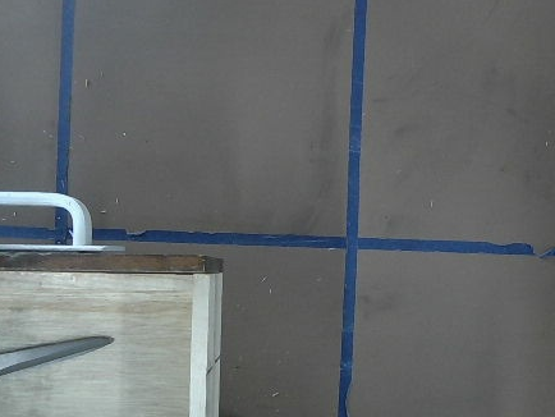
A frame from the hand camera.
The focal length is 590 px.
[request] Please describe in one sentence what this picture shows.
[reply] The picture shows a brown surface marked with crossing strips of blue tape, with part of a pale wooden box-like object containing a grey metallic item at the lower left.
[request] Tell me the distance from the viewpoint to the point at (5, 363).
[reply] Around 371mm.
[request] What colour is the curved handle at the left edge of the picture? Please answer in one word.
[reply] White
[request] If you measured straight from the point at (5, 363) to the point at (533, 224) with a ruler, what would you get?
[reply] Around 410mm.
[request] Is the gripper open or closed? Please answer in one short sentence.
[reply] This cannot be determined, as no gripper is clearly visible.
